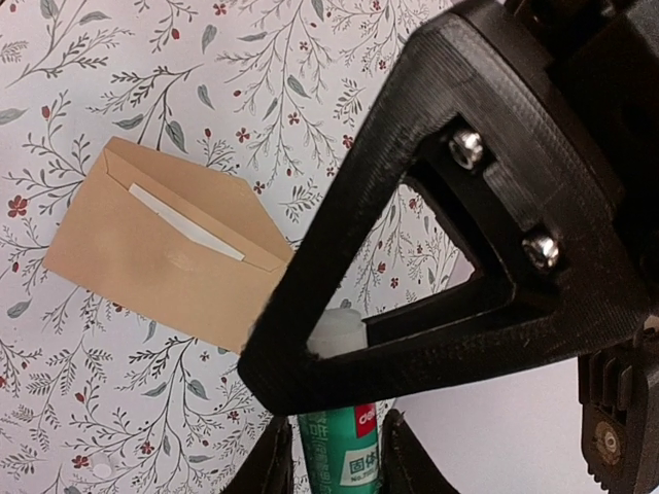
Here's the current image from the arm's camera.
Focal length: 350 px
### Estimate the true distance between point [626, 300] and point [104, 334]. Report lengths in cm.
33.6cm

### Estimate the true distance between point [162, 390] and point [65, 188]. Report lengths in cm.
20.9cm

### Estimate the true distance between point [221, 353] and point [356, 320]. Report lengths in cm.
30.5cm

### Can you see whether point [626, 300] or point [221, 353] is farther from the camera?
point [221, 353]

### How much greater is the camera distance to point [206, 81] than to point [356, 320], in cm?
21.2cm

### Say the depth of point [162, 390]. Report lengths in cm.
29.9cm

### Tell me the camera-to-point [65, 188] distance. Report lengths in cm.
22.4cm

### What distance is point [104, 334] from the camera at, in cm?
25.9cm

